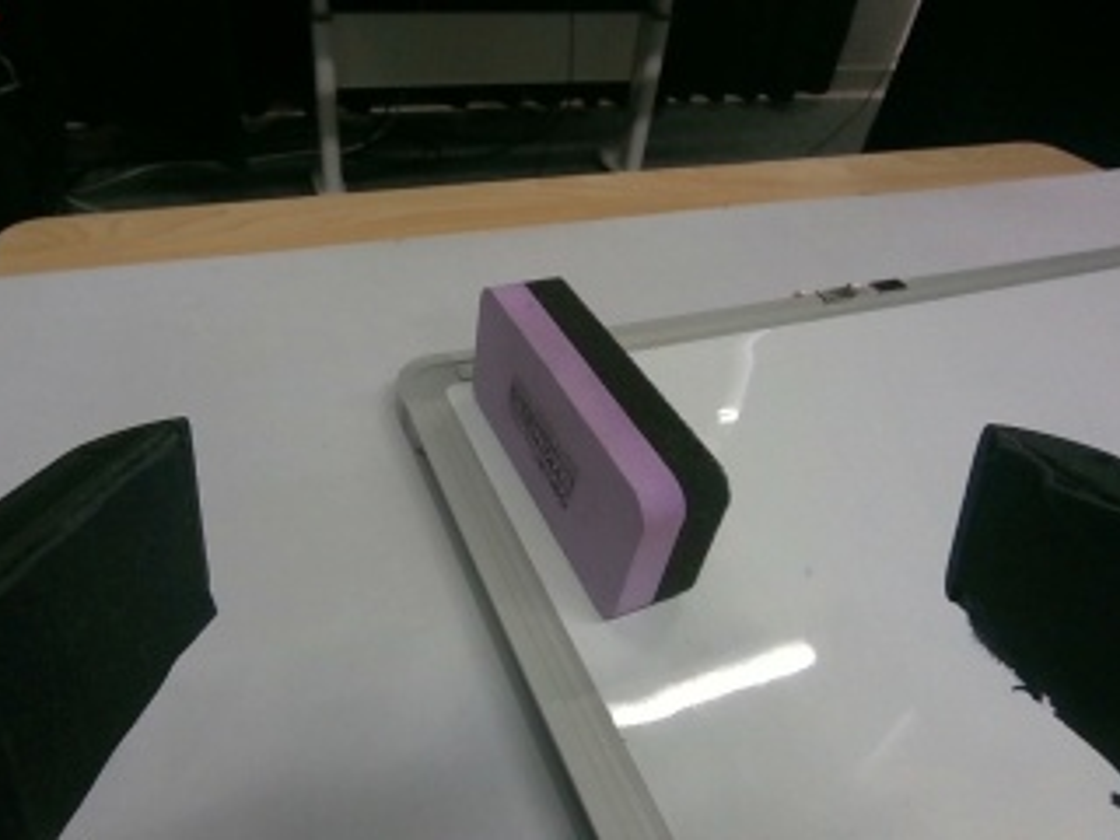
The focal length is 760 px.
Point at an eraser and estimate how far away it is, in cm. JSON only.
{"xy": [610, 456], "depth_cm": 19.8}
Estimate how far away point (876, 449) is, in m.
0.29
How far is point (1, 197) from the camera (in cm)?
122.9
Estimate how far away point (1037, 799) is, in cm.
19.1
